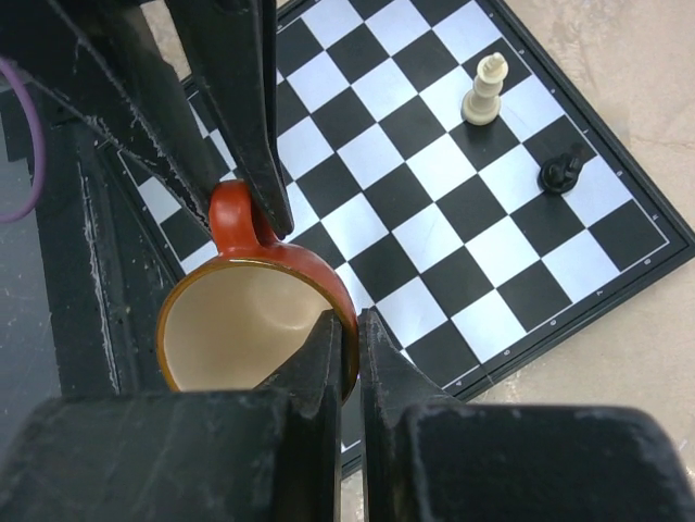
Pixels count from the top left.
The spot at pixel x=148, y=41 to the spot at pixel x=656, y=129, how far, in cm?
Around 32.3 centimeters.

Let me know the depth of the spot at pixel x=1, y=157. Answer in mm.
370 millimeters, roughly.

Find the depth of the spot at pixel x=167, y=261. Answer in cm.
Somewhere near 32.3 centimeters.

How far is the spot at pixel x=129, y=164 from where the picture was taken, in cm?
Roughly 33.6 centimeters.

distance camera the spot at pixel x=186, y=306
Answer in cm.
Roughly 13.8 centimeters.

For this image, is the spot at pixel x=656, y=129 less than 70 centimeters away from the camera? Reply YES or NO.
YES

